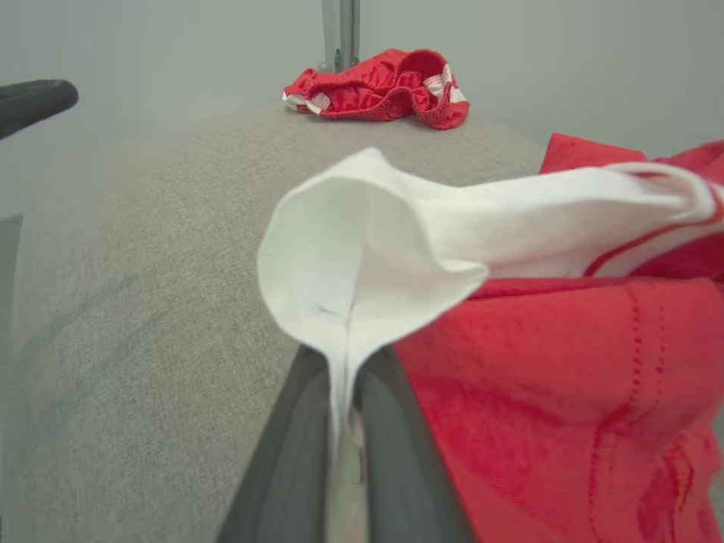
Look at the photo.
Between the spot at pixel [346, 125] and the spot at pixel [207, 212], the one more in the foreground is the spot at pixel [207, 212].
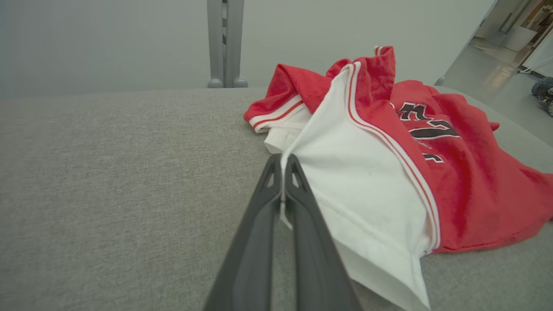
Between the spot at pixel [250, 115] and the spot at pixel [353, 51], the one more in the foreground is the spot at pixel [250, 115].
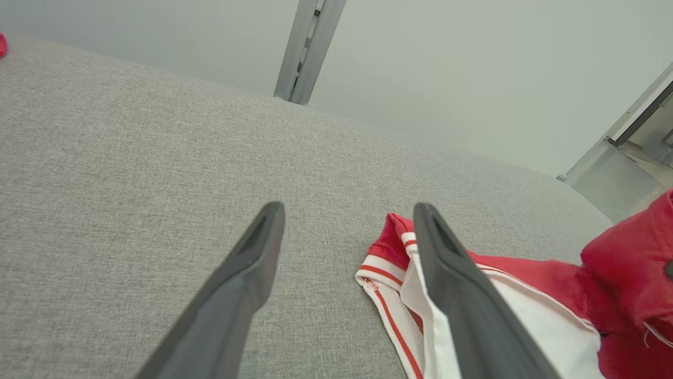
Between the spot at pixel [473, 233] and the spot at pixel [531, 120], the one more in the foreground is the spot at pixel [473, 233].
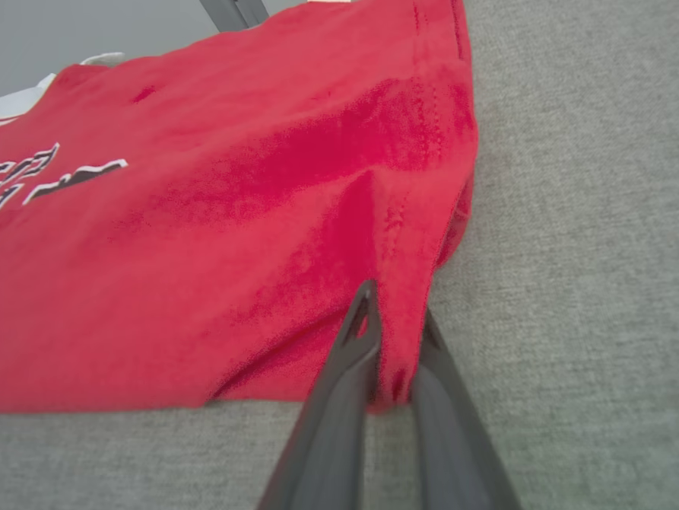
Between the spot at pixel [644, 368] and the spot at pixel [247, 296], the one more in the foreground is the spot at pixel [644, 368].
